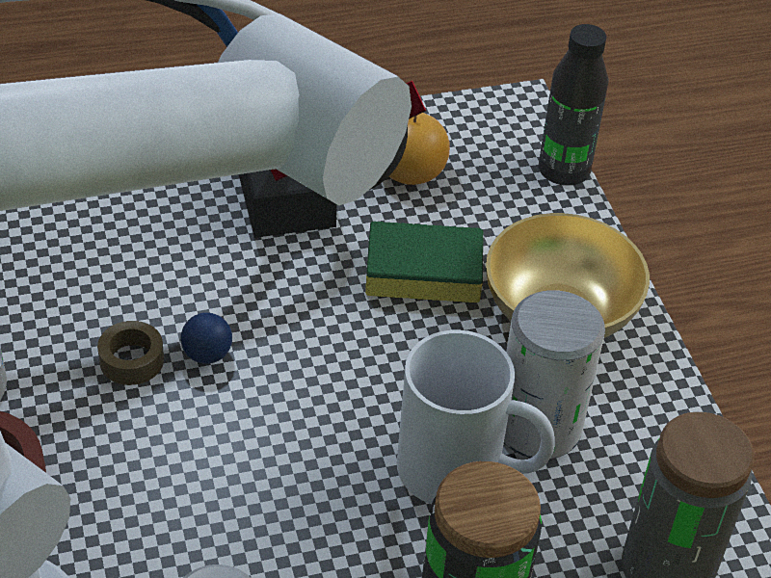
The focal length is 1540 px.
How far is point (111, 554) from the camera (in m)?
1.07
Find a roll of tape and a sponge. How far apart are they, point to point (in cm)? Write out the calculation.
Roll of tape: at (134, 367), depth ≈ 116.6 cm
Sponge: at (425, 262), depth ≈ 124.4 cm
Offset across the image ≈ 23.7 cm
Depth offset = 124.4 - 116.6 = 7.8 cm
Total distance = √(offset across the image² + depth offset²) = √(23.7² + 7.8²) = 25.0 cm
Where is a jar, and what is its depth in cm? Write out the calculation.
Location: (483, 524)
Edge pixels: (429, 519), (541, 519)
Span in the image = 541 - 429 = 112 px
True span ≈ 7.2 cm
Distance = focal length · true span / span in the image = 1540 · 7.2 / 112 = 99.0 cm
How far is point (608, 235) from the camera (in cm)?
125.9
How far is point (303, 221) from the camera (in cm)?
129.0
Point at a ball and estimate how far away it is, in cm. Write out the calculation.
Location: (206, 338)
Edge pixels: (180, 338), (231, 338)
Span in the image = 231 - 180 = 51 px
True span ≈ 3.9 cm
Distance = focal length · true span / span in the image = 1540 · 3.9 / 51 = 117.8 cm
